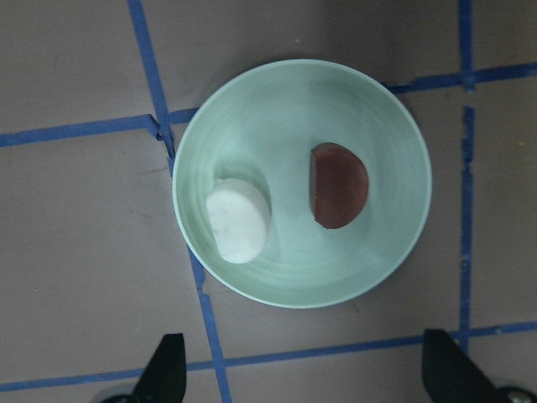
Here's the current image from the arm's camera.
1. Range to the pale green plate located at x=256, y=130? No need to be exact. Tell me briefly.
Depth: 302 mm.
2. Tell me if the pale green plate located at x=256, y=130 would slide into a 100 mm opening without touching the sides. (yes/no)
no
